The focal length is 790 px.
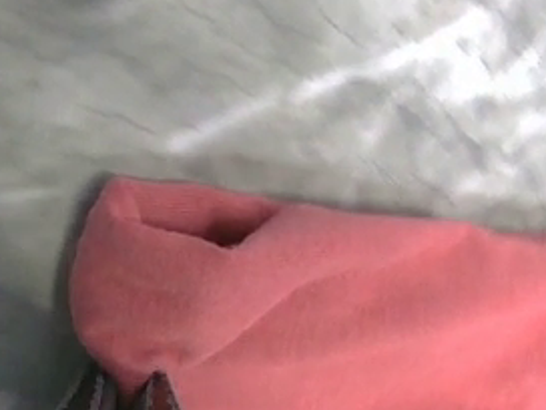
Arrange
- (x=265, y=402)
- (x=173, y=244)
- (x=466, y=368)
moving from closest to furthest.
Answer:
(x=173, y=244), (x=265, y=402), (x=466, y=368)

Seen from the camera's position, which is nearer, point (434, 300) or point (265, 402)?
point (265, 402)

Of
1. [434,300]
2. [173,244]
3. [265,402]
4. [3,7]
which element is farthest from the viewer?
[434,300]

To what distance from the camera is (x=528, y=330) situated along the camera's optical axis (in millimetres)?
226

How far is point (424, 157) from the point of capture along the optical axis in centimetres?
18.9

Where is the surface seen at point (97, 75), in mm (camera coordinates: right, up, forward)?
(-29, 21, 129)

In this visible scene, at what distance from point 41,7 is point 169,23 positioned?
0.02 metres

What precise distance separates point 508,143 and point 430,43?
4.4cm

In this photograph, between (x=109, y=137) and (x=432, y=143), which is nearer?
(x=109, y=137)

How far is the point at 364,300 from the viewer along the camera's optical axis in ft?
0.59

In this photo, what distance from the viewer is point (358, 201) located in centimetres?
18.0

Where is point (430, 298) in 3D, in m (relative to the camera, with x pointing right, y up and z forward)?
(0.037, -0.023, 0.193)

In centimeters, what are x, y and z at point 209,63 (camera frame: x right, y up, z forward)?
(-1.2, 2.5, 14.2)

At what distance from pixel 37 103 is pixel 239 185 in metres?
0.05

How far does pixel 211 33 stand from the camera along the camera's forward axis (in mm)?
140

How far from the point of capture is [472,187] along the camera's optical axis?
205mm

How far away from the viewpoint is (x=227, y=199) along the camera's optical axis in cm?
15.2

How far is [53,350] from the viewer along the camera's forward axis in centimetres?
14.1

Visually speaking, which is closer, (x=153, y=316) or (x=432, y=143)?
(x=153, y=316)

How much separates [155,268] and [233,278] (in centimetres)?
1.6

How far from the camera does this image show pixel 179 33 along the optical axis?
0.446 ft

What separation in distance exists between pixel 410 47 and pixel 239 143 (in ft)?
0.15

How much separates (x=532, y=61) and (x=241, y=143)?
3.39 inches
